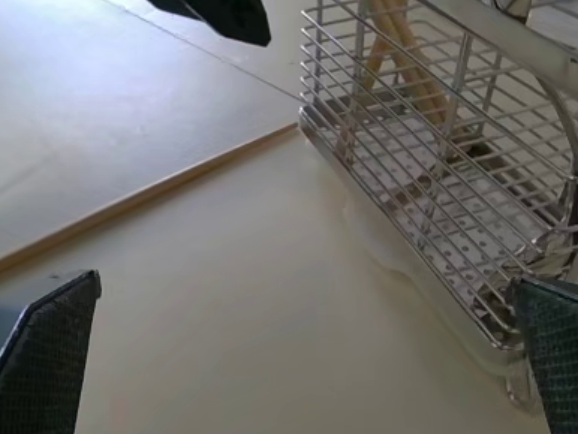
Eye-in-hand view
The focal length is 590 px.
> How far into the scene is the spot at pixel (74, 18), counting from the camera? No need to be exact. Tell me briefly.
The camera is 57 centimetres from the spot at pixel (74, 18).
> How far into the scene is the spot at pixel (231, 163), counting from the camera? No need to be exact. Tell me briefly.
The camera is 38 centimetres from the spot at pixel (231, 163).
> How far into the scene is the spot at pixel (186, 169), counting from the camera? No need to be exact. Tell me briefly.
The camera is 37 centimetres from the spot at pixel (186, 169).
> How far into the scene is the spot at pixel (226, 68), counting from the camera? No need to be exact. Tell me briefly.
The camera is 49 centimetres from the spot at pixel (226, 68).
